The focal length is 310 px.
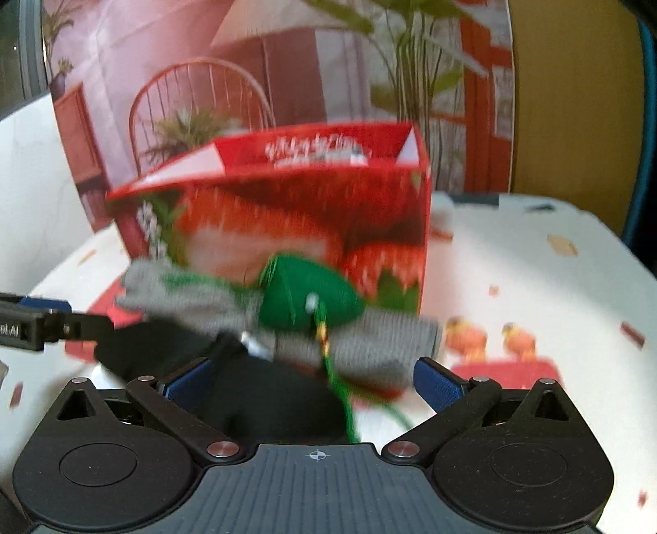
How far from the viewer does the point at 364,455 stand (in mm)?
57

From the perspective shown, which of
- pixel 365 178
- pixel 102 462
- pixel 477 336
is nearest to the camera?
pixel 102 462

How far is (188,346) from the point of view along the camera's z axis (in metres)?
0.232

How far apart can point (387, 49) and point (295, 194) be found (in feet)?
1.613

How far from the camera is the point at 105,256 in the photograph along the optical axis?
18.20 inches

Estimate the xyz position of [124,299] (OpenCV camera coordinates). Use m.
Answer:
(-0.195, 0.012, 0.270)

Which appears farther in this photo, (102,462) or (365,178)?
(365,178)

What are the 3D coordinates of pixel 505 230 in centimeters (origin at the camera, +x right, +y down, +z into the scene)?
(26.2, -7.9, 35.9)

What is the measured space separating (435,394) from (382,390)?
4.01 inches

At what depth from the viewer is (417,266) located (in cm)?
22.0

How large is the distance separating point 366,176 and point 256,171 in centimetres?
7.9

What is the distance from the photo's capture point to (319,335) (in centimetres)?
19.8

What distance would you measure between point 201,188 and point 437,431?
23.4 centimetres

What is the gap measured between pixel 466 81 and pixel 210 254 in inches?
22.76

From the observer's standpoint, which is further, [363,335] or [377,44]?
[377,44]

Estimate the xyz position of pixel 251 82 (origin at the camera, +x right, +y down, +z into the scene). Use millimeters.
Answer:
(-137, -440, 544)

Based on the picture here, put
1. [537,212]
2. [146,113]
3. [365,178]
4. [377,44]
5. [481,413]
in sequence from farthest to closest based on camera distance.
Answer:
[146,113], [377,44], [537,212], [365,178], [481,413]

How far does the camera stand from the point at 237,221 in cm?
23.7

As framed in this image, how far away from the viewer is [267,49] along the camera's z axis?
1.612ft

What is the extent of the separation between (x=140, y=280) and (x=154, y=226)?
5.6 centimetres

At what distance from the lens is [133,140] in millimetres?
665

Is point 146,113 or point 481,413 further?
point 146,113

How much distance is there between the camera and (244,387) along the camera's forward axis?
19.4 centimetres
